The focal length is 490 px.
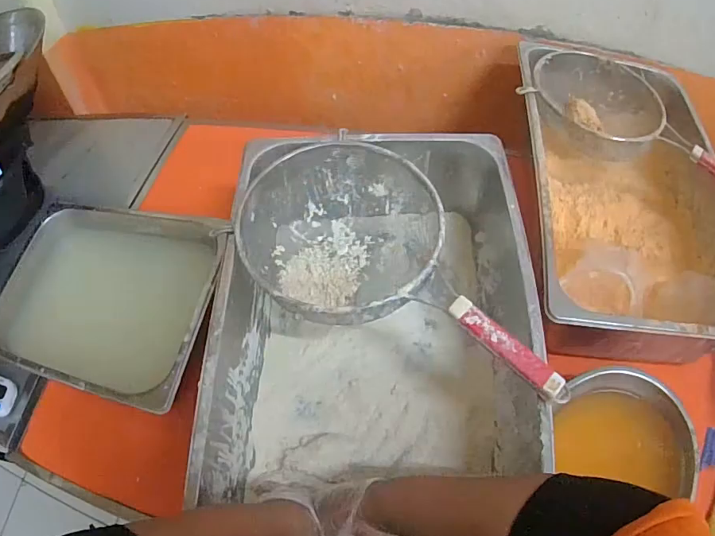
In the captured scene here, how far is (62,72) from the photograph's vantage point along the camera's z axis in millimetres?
1001

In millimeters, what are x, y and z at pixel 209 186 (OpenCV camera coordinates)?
(-248, -138, 788)

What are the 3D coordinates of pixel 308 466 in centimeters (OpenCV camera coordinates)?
(-4.7, 21.7, 50.1)

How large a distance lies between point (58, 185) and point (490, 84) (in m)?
0.884

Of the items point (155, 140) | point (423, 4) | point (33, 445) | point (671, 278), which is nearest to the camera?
point (33, 445)

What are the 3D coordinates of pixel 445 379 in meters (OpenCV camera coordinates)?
(0.110, 0.136, 0.582)

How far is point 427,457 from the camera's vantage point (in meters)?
0.530

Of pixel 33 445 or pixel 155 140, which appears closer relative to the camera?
pixel 33 445

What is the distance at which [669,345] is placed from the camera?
1.732ft

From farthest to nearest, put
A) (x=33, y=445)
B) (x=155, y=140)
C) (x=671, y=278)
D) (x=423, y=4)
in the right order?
(x=155, y=140), (x=423, y=4), (x=671, y=278), (x=33, y=445)

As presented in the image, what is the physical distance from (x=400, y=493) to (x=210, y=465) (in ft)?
0.577

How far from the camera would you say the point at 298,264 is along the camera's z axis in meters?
0.587

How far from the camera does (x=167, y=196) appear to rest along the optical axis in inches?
30.36

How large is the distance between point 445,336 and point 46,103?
1038 mm

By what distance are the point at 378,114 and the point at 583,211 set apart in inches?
19.75

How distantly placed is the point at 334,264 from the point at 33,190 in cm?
64.6

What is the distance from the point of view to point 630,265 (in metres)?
0.595

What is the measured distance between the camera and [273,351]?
1.984 ft

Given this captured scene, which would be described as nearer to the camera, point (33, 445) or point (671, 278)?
point (33, 445)

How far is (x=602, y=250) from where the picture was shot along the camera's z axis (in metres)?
0.590

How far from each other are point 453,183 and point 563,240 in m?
0.198

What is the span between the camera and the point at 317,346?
0.609 m
